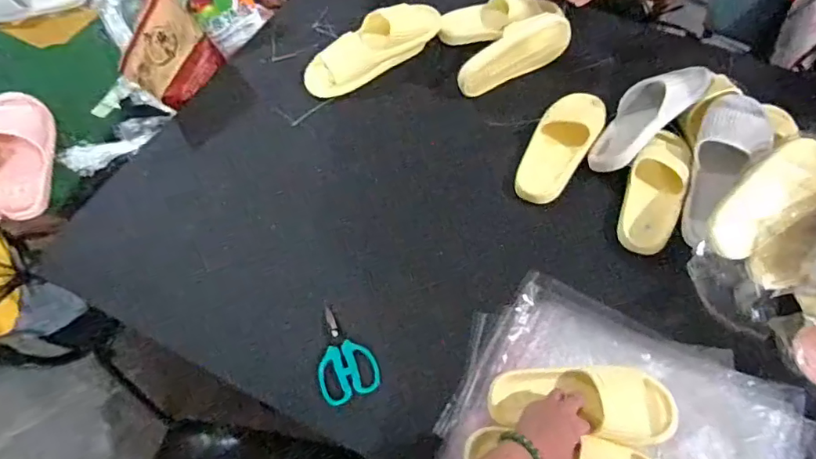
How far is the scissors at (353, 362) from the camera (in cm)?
75.4
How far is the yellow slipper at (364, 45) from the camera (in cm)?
96.6
